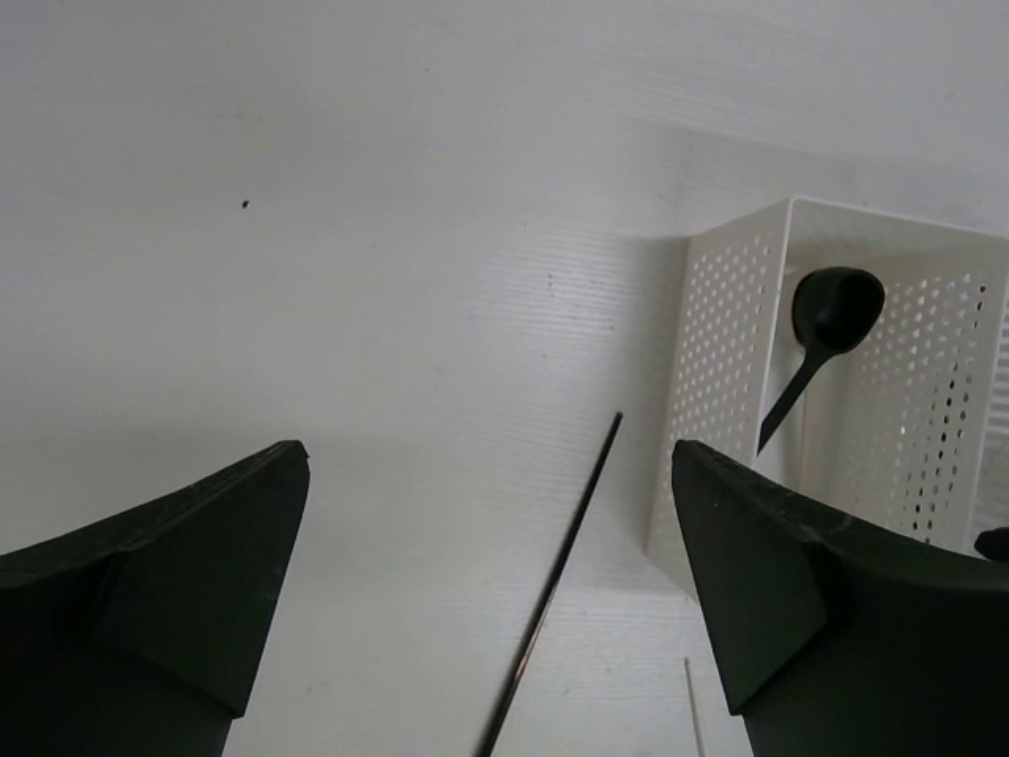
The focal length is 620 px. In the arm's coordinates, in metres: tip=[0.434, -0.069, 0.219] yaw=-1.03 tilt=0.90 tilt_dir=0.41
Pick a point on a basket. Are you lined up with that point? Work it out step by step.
Basket: pixel (894, 437)
Going straight down, the gripper lands at: (439, 414)
Gap right in the image: about 0.251 m
Gap up in the image: about -0.014 m
Image right, in the arm's axes = (cos(yaw), sin(yaw)) = (cos(-1.03), sin(-1.03)) = (0.515, -0.857)
Image up, in the arm's axes = (-sin(yaw), cos(yaw)) = (0.857, 0.515)
Move = gap right * image right + gap up * image up = 0.251 * (0.515, -0.857) + (-0.014) * (0.857, 0.515) = (0.117, -0.222) m
New position = tip + move = (0.434, -0.069) + (0.117, -0.222) = (0.551, -0.291) m
Length of the move = sqrt(0.117^2 + (-0.222)^2) = 0.251 m
Lined up (within 0.02 m)? 0.251 >= 0.02, so no
